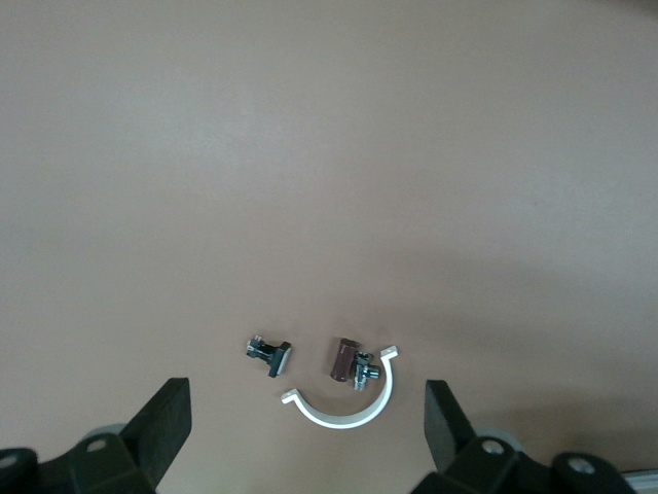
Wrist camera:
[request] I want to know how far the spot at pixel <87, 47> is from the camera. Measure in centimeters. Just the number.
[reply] 58.5
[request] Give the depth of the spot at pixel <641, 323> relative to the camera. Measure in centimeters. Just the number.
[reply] 61.7
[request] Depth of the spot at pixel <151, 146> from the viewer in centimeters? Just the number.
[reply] 60.3
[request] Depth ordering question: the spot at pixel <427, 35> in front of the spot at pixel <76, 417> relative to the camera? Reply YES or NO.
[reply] YES
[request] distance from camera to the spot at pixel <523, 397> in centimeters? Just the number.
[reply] 64.0
